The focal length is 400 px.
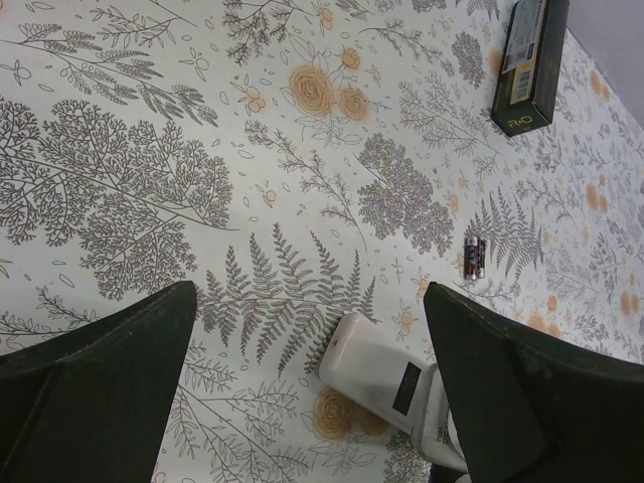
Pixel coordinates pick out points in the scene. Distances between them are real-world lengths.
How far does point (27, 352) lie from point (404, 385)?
10.40 inches

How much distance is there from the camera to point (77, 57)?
211 mm

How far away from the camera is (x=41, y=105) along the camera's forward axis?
199 mm

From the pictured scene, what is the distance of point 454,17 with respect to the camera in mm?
418

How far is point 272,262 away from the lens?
10.43 inches

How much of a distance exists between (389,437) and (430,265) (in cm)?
14.8

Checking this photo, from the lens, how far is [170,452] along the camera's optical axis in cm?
21.7

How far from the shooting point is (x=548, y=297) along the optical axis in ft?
1.55

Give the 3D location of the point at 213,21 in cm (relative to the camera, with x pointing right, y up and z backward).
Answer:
(-6.6, 14.8, -25.9)

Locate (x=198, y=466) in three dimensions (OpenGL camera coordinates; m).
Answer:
(-0.066, -0.127, -0.225)

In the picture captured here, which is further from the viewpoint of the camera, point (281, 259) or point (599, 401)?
point (281, 259)

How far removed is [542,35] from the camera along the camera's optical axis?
430mm

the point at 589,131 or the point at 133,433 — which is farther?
the point at 589,131

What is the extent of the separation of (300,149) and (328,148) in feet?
0.09

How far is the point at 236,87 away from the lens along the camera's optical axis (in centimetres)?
26.3

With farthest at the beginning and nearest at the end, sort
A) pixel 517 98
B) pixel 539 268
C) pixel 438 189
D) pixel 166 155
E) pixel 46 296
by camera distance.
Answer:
pixel 539 268 > pixel 517 98 > pixel 438 189 > pixel 166 155 > pixel 46 296

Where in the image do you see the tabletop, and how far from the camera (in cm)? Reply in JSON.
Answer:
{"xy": [151, 150], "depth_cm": 22.8}

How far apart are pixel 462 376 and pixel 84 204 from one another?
19.7 centimetres
